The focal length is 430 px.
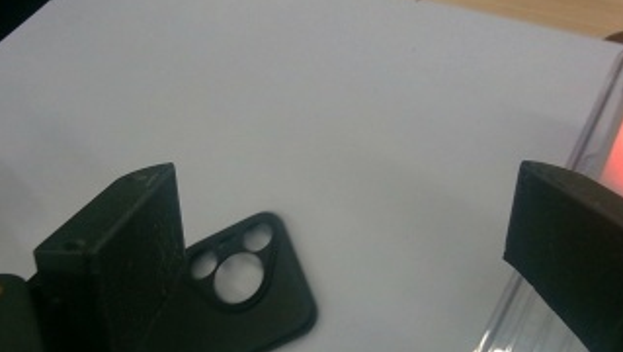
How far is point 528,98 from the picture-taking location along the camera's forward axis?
261 millimetres

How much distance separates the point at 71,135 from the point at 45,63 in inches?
4.87

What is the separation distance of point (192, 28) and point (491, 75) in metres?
0.264

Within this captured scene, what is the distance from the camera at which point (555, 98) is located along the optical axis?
10.07 inches

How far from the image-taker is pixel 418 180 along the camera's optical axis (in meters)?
0.250

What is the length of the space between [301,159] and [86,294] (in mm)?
220

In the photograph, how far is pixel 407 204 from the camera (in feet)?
0.798

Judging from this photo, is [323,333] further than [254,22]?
No

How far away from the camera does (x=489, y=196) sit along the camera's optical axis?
0.233 meters

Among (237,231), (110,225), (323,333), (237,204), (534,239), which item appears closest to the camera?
(110,225)

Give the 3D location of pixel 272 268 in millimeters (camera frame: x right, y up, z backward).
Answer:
(-21, -51, -231)

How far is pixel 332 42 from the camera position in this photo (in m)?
0.336

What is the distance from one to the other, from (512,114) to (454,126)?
0.035 metres

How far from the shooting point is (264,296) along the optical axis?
0.736 feet

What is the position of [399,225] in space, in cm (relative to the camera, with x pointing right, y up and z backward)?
(4.9, -2.8, -23.7)

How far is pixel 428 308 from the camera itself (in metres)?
0.209

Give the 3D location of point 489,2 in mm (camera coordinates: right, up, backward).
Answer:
(143, 139, -346)

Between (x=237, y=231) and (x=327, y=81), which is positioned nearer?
(x=237, y=231)

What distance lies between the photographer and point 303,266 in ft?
0.783

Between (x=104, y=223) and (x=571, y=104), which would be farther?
(x=571, y=104)

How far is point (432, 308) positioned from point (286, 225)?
0.096m

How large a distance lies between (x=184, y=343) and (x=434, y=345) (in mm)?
128

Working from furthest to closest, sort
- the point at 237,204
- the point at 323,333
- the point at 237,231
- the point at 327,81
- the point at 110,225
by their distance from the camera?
the point at 327,81 > the point at 237,204 > the point at 237,231 > the point at 323,333 > the point at 110,225
